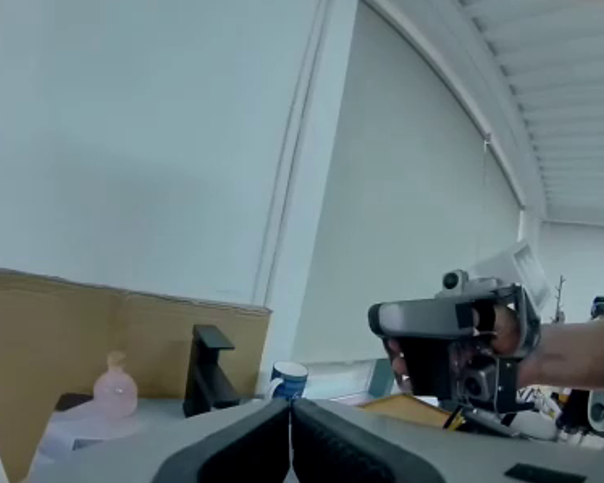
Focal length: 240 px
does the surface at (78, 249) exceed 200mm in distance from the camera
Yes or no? Yes
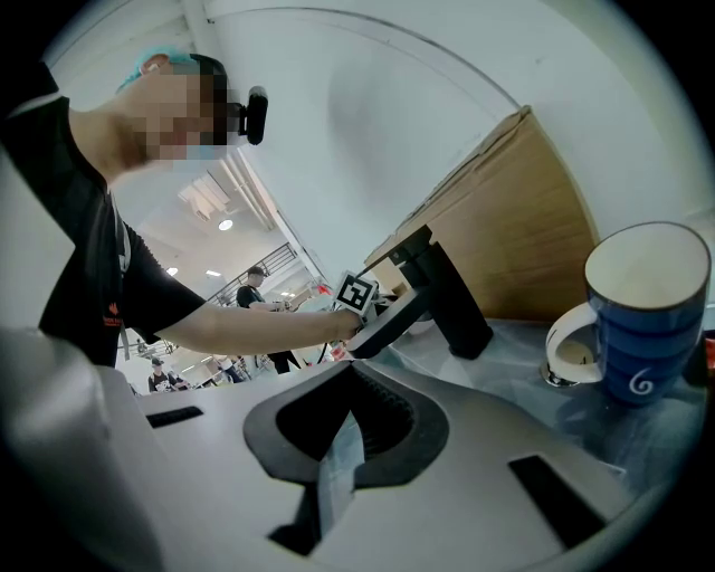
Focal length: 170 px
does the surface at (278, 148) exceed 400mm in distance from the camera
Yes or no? Yes
